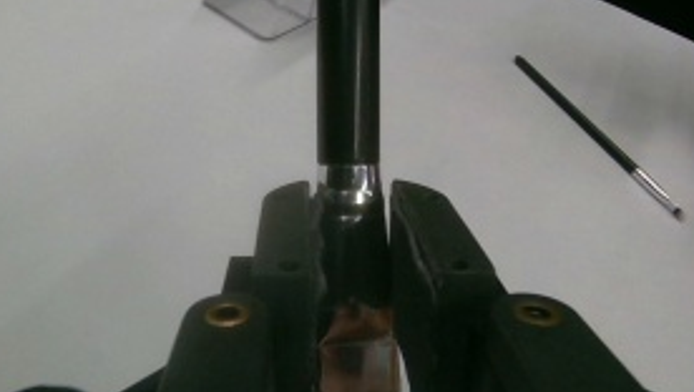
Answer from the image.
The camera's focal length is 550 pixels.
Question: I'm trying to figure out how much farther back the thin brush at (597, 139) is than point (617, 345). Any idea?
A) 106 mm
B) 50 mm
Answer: A)

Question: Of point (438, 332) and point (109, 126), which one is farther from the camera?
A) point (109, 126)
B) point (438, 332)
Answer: A)

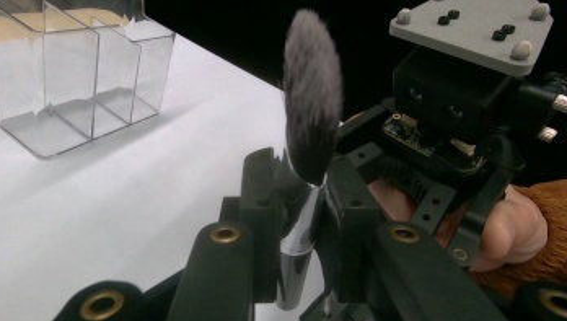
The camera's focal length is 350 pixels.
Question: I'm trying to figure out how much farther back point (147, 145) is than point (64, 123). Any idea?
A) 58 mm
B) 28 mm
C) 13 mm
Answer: A)

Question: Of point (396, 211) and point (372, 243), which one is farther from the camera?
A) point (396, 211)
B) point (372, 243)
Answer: A)

